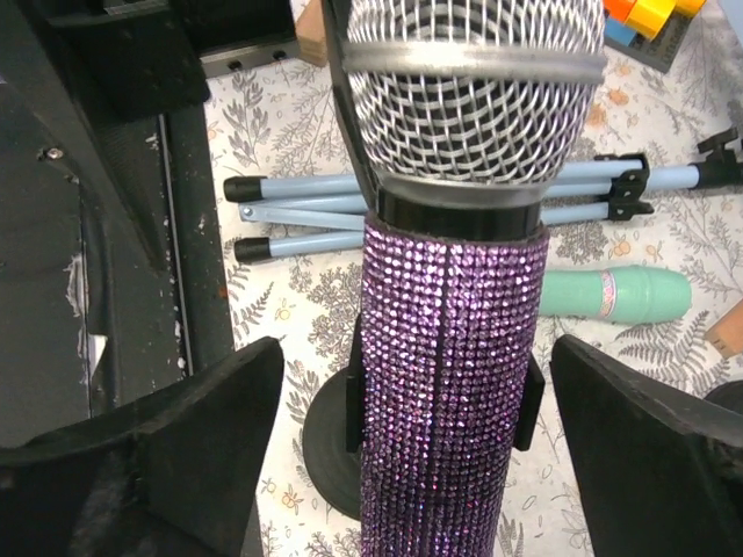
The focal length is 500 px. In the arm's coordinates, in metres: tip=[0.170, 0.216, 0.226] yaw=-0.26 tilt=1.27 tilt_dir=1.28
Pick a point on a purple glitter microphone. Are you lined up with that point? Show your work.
Purple glitter microphone: at (474, 72)
Going straight down, the gripper lands at: (416, 345)
Error right in the image ≈ 0.001 m
Error up in the image ≈ 0.019 m
Image right, in the arm's axes = (cos(yaw), sin(yaw)) = (cos(-0.26), sin(-0.26)) = (0.966, -0.257)
Image up, in the arm's axes = (-sin(yaw), cos(yaw)) = (0.257, 0.966)
Move = error right × image right + error up × image up = 0.001 × (0.966, -0.257) + 0.019 × (0.257, 0.966) = (0.006, 0.018) m
Goal = tip + move = (0.170, 0.216) + (0.006, 0.018) = (0.176, 0.234) m
Distance to move = √(0.006² + 0.018²) = 0.019 m
Lined up (within 0.02 m)? 0.019 < 0.02, so yes
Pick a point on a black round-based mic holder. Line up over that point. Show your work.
Black round-based mic holder: at (330, 463)
Going straight down, the gripper lands at: (416, 345)
Error right in the image ≈ -0.037 m
Error up in the image ≈ -0.022 m
Image right, in the arm's axes = (cos(yaw), sin(yaw)) = (cos(-0.26), sin(-0.26)) = (0.966, -0.257)
Image up, in the arm's axes = (-sin(yaw), cos(yaw)) = (0.257, 0.966)
Move = error right × image right + error up × image up = -0.037 × (0.966, -0.257) + (-0.022) × (0.257, 0.966) = (-0.041, -0.012) m
Goal = tip + move = (0.170, 0.216) + (-0.041, -0.012) = (0.129, 0.204) m
Distance to move = √((-0.041)² + (-0.012)²) = 0.043 m
Lined up before the move (within 0.02 m)? 0.043 ≥ 0.02, so no
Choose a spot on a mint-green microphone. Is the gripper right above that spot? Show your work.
Mint-green microphone: at (634, 295)
Going straight down, the gripper lands at: (416, 345)
Error right in the image ≈ 0.177 m
Error up in the image ≈ 0.093 m
Image right, in the arm's axes = (cos(yaw), sin(yaw)) = (cos(-0.26), sin(-0.26)) = (0.966, -0.257)
Image up, in the arm's axes = (-sin(yaw), cos(yaw)) = (0.257, 0.966)
Move = error right × image right + error up × image up = 0.177 × (0.966, -0.257) + 0.093 × (0.257, 0.966) = (0.195, 0.044) m
Goal = tip + move = (0.170, 0.216) + (0.195, 0.044) = (0.365, 0.260) m
Distance to move = √(0.195² + 0.044²) = 0.200 m
Lined up (within 0.02 m)? 0.200 ≥ 0.02, so no
